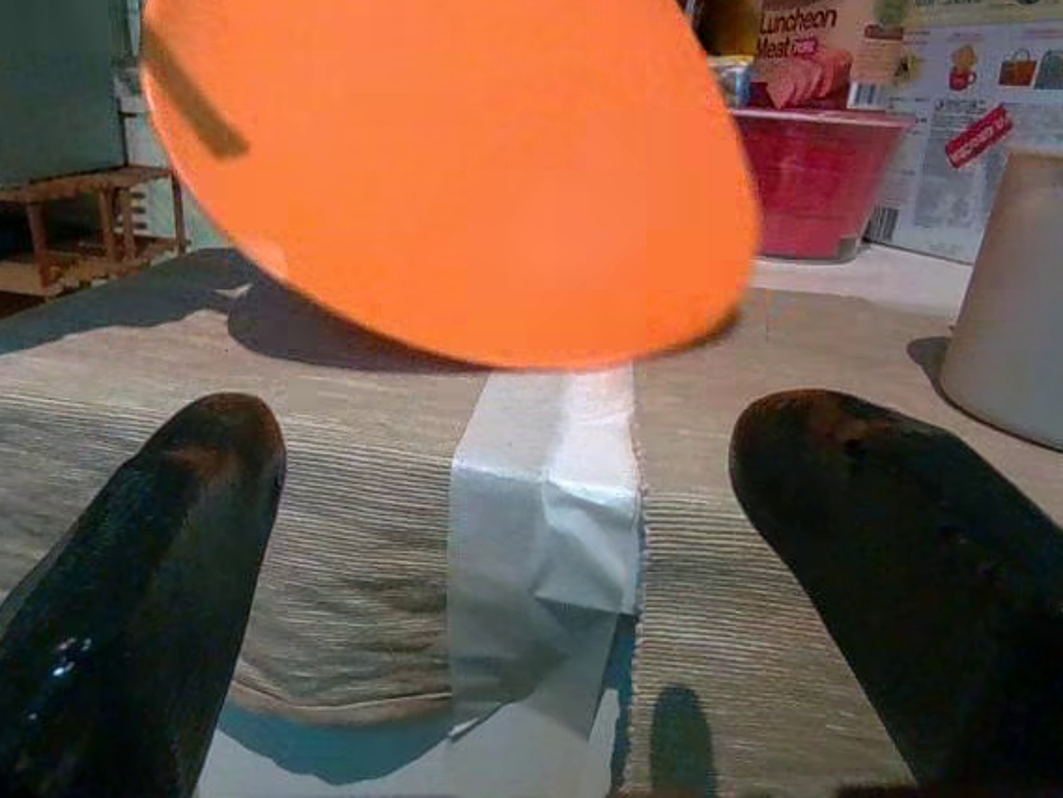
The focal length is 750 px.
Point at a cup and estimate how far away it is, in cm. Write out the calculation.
Location: (1004, 361)
Endpoints: (1003, 180), (1003, 427)
Apparent span = 427 - 180 = 247 px
Actual span ≈ 7.3 cm
Distance from the camera = focal length · actual span / apparent span = 750 · 7.3 / 247 = 22.2 cm
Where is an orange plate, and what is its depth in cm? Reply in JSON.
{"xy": [464, 137], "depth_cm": 26.5}
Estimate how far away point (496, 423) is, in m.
0.213
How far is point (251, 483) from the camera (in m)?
0.090
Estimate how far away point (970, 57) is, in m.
0.454
